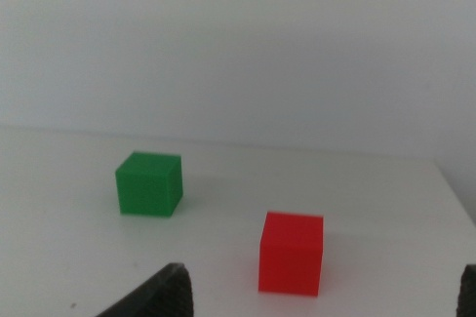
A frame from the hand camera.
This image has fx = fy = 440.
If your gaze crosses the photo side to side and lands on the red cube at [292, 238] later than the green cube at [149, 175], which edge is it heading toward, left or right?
Right
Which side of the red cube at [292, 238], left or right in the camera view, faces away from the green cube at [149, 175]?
Right
